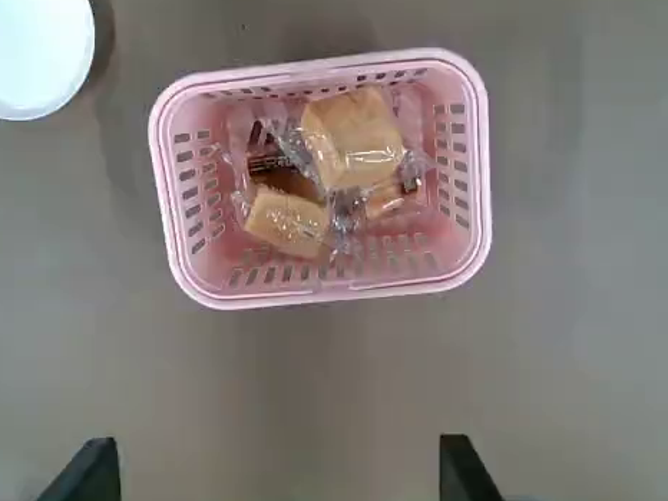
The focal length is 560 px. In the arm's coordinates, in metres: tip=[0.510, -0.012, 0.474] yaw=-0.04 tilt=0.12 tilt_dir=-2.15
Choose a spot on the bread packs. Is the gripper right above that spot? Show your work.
Bread packs: pixel (313, 178)
Where the gripper would land: (330, 219)
Gap right in the picture ≈ -0.016 m
Gap up in the picture ≈ 0.035 m
Picture right, in the arm's axes = (cos(yaw), sin(yaw)) = (cos(-0.04), sin(-0.04)) = (0.999, -0.040)
Picture up, in the arm's axes = (-sin(yaw), cos(yaw)) = (0.040, 0.999)
Move = gap right × picture right + gap up × picture up = -0.016 × (0.999, -0.040) + 0.035 × (0.040, 0.999) = (-0.015, 0.036) m
Target = tip + move = (0.510, -0.012) + (-0.015, 0.036) = (0.495, 0.024) m
Length of the move = √((-0.015)² + 0.036²) = 0.039 m
Lined up (within 0.02 m)? 0.039 ≥ 0.02, so no
